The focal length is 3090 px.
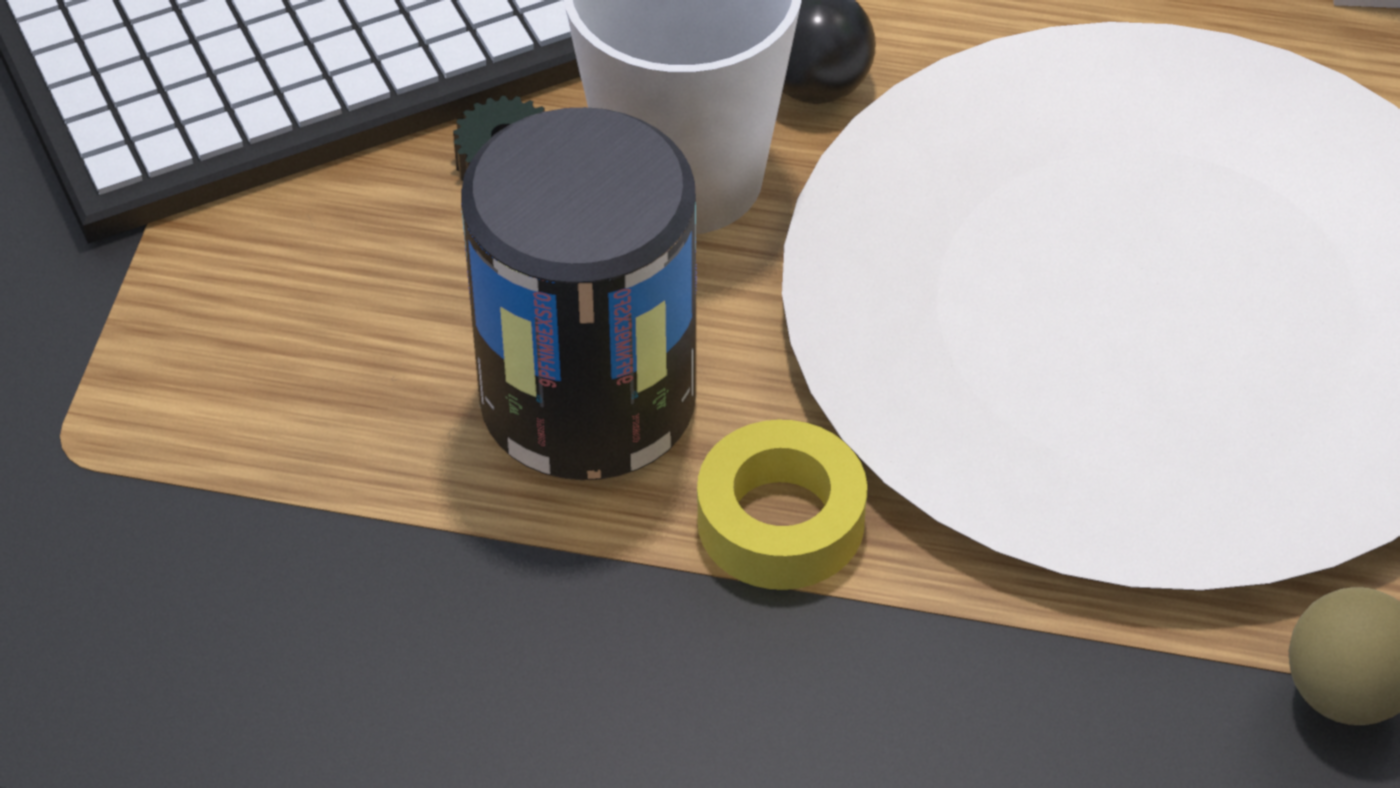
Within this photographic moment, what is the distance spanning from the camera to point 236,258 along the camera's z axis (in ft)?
3.594

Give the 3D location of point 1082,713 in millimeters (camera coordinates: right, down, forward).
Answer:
(121, 101, 978)

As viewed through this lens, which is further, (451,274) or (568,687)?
(451,274)

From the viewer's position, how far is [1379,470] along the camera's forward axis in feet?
3.351

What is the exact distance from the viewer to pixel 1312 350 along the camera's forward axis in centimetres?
106.3

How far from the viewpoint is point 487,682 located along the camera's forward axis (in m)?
0.985

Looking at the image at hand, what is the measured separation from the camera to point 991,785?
96.1 cm

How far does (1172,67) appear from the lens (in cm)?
113.6

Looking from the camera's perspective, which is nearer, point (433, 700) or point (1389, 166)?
point (433, 700)

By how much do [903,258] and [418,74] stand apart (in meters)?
0.193

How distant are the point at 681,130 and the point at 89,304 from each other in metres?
0.219

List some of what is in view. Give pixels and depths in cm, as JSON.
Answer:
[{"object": "can", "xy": [582, 291], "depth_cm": 95.3}]

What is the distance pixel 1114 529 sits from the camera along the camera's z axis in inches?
39.63

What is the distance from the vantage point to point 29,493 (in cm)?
103.2

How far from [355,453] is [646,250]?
0.484 ft

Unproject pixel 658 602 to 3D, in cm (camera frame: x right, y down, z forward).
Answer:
(-1.4, 6.8, 100.4)

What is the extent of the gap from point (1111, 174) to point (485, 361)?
0.253m
